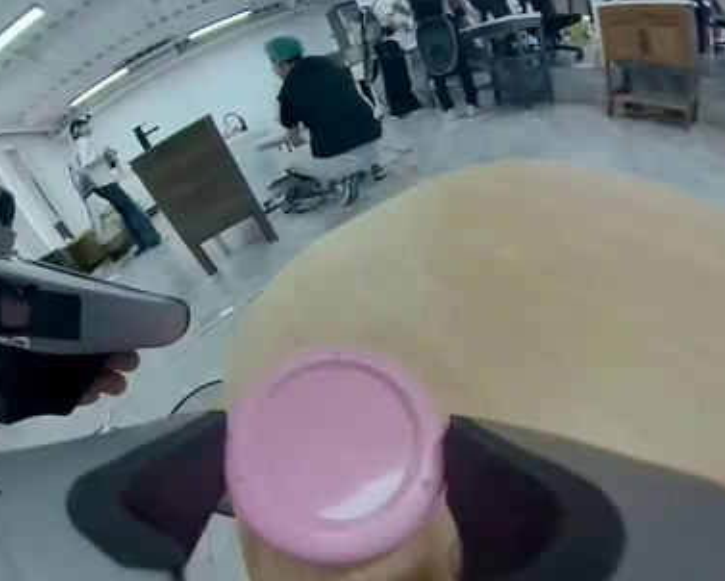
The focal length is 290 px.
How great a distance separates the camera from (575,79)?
172.0 centimetres

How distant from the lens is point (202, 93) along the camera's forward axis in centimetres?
398.3

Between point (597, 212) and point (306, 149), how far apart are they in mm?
1462

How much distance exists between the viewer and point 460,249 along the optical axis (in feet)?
0.894

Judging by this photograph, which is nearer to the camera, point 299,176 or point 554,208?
point 554,208

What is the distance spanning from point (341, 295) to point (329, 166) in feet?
4.431

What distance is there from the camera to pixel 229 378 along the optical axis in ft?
0.804

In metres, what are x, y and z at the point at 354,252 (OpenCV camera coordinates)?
(-0.008, -0.043, 0.330)

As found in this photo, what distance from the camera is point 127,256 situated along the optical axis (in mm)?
2736

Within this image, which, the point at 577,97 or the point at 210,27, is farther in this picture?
the point at 210,27

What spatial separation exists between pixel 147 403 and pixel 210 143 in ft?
3.846

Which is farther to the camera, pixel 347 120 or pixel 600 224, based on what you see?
pixel 347 120

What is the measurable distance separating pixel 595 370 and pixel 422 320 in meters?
0.123

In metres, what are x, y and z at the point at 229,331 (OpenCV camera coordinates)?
(-0.513, 0.166, 1.056)

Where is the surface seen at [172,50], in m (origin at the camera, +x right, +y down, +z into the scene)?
(-3.198, -4.128, 3.443)

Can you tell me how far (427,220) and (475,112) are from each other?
269.8 cm

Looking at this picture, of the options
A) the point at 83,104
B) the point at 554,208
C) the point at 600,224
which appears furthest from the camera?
the point at 83,104

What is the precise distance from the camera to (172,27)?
2.986 m

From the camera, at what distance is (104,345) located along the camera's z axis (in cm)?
9.6

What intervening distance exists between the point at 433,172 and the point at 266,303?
1.511 m

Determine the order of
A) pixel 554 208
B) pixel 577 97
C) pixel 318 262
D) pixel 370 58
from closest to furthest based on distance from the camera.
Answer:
pixel 554 208 < pixel 318 262 < pixel 577 97 < pixel 370 58

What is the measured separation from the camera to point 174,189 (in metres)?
1.187

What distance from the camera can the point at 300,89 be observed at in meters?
1.242
